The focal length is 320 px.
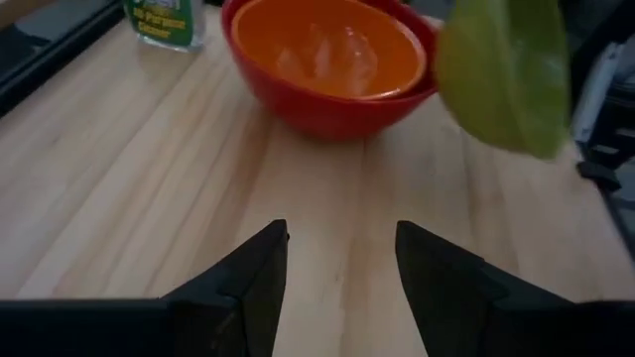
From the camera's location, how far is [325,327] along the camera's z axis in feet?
0.899

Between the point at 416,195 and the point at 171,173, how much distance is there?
0.275 m

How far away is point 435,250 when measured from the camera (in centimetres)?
8.2

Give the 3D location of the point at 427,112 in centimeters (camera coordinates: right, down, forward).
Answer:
(16.0, -10.4, 48.0)

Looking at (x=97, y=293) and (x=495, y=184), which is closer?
(x=97, y=293)

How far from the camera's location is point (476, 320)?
0.064m

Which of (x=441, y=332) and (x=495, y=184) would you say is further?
(x=495, y=184)

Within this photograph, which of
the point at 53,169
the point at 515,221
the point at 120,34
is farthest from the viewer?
the point at 120,34

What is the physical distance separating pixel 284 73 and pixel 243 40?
0.061 meters

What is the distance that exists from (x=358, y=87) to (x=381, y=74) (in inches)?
1.30

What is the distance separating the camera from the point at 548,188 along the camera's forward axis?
17.00 inches

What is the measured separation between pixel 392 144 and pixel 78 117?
0.373m

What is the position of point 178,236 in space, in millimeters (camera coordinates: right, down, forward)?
(-132, 51, 298)

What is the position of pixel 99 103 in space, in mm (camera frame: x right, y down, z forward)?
(-259, -92, 374)

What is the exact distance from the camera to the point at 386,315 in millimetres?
289

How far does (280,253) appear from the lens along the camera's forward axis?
88 millimetres

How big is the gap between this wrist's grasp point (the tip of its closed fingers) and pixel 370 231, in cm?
23.6

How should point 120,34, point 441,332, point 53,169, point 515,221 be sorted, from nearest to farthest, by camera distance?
point 441,332, point 53,169, point 515,221, point 120,34

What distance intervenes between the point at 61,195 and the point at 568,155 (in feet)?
2.142

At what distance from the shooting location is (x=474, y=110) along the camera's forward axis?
265 millimetres

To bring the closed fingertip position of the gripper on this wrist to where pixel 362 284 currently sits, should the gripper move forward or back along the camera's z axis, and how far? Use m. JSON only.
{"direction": "forward", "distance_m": 0.193}

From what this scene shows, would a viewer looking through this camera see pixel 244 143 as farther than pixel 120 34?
No

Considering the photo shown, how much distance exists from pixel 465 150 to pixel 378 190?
0.535 ft

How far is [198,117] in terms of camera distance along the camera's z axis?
39.0cm

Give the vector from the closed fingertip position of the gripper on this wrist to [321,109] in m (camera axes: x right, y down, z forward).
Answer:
(-0.009, -0.087, 0.193)

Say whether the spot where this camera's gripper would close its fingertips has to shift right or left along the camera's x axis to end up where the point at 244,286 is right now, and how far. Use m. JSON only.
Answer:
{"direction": "left", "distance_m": 0.025}

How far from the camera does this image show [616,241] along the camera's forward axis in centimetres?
39.7
